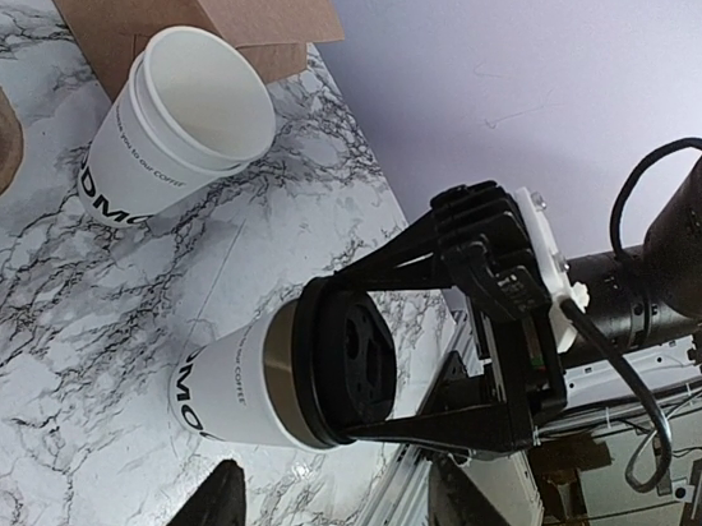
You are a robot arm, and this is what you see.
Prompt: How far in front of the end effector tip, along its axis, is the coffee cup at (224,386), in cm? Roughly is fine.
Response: about 11 cm

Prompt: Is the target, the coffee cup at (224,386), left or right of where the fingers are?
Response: left

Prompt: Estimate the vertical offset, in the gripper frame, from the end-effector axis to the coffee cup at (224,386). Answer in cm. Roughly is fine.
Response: down 7 cm

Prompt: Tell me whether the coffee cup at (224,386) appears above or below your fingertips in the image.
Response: above

